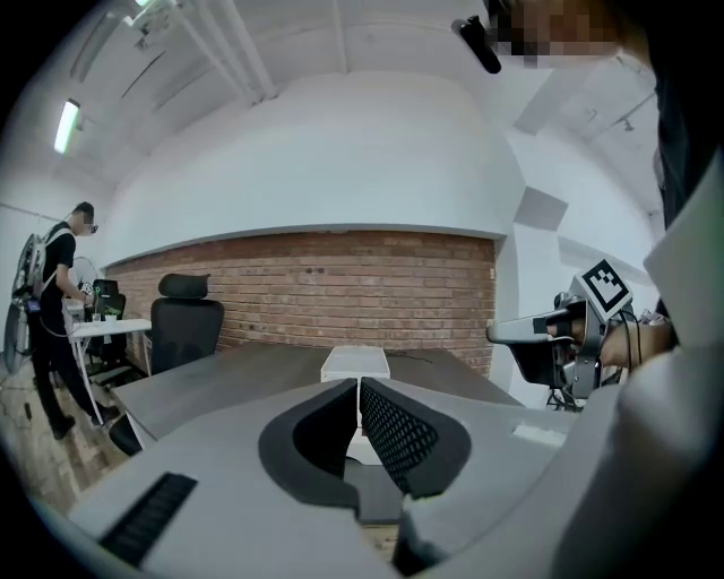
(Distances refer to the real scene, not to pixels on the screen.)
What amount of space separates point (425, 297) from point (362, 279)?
38.1 centimetres

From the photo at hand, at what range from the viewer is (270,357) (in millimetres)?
748

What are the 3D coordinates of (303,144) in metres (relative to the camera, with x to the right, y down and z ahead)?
(-0.374, -0.965, 0.887)

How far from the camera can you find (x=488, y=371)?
90.7 centimetres

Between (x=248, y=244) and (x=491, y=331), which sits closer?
(x=491, y=331)

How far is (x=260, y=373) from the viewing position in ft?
1.894

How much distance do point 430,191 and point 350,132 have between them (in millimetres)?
659

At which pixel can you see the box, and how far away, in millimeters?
[355,365], 529 millimeters

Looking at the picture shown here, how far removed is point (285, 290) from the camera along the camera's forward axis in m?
0.996

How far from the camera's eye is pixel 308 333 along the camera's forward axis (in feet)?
3.210

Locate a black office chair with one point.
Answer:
(184, 329)

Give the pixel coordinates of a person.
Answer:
(51,317)

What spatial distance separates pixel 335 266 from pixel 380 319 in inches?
15.92

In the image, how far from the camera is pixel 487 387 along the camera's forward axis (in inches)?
18.41

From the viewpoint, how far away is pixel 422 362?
75.7 cm

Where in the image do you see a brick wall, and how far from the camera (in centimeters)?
(338, 287), 97.9 centimeters

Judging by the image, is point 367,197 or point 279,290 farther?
point 279,290

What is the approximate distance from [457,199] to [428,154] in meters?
0.347

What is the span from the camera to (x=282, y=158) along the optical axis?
2.921ft

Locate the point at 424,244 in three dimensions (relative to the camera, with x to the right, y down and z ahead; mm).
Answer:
(380, -273, 960)

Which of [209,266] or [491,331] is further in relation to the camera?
[209,266]
